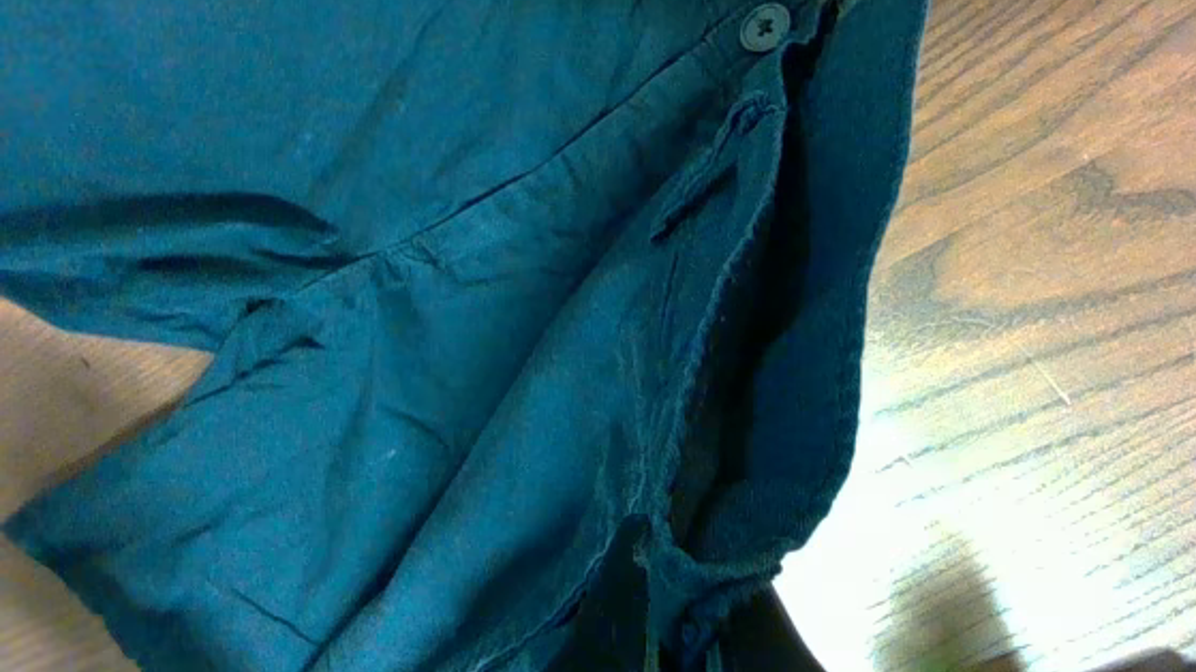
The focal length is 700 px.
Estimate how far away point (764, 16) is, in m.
0.259
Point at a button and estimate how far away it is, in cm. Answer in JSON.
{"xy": [767, 20], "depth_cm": 25.8}
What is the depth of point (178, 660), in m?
0.360
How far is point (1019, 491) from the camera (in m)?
0.273
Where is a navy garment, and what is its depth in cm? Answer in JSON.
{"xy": [416, 165], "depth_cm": 29.3}
